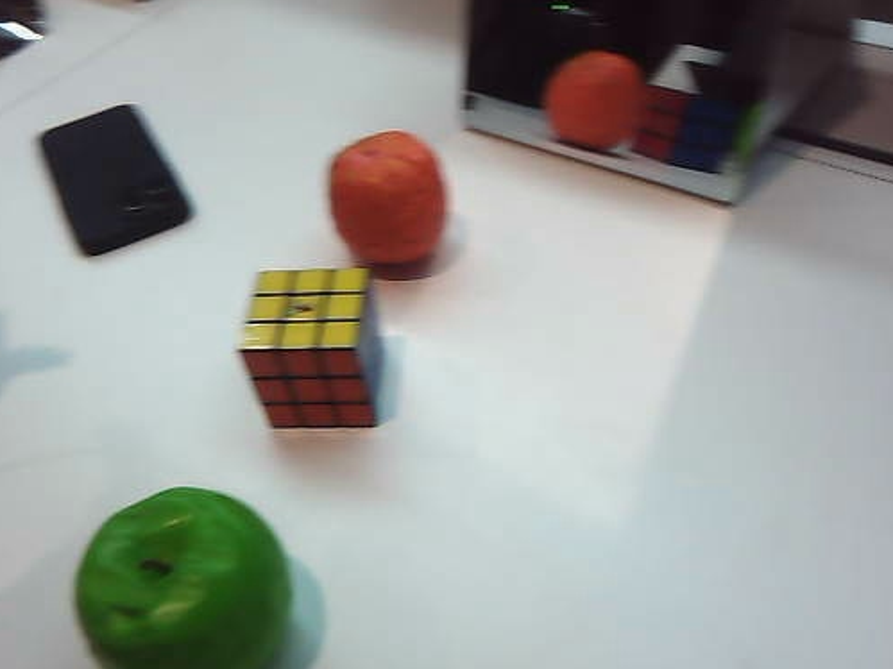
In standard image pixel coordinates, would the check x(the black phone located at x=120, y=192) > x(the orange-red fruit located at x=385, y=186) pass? No
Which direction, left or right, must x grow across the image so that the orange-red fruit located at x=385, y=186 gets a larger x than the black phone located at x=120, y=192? Right
